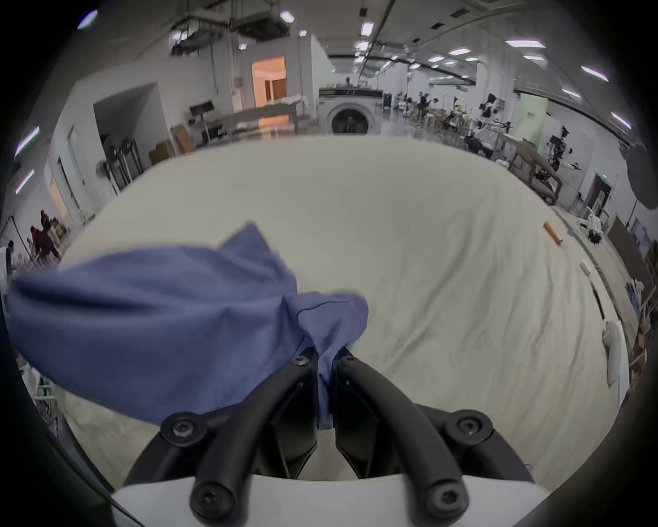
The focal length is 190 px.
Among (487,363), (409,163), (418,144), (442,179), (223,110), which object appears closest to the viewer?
(487,363)

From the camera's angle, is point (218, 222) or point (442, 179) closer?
point (218, 222)

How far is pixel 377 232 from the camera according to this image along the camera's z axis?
256 millimetres

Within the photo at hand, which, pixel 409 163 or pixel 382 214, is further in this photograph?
pixel 409 163

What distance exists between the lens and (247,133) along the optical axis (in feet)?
14.176

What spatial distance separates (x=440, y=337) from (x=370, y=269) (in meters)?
0.107

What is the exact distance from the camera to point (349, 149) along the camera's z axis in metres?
0.520

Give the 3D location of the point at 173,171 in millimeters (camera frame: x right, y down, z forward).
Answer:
(-639, -380, 568)

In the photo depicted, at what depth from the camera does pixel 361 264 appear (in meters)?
0.221

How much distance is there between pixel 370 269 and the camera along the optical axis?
0.217m

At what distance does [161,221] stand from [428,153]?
0.790 meters

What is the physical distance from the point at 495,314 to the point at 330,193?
307mm

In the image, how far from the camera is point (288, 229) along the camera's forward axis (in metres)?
0.265

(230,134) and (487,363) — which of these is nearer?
(487,363)

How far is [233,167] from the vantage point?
46.6 centimetres

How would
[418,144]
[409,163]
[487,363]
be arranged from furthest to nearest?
[418,144] > [409,163] > [487,363]

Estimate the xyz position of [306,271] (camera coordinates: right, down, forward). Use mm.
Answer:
(-21, 7, 186)

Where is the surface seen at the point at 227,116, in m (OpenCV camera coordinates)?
(-0.959, -1.397, 1.325)

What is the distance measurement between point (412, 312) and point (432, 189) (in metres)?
0.284

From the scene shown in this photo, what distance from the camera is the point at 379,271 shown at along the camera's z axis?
0.708ft

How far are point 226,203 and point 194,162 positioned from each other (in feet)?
1.731

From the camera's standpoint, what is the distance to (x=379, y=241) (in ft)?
0.804

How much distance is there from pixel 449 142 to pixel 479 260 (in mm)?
5294
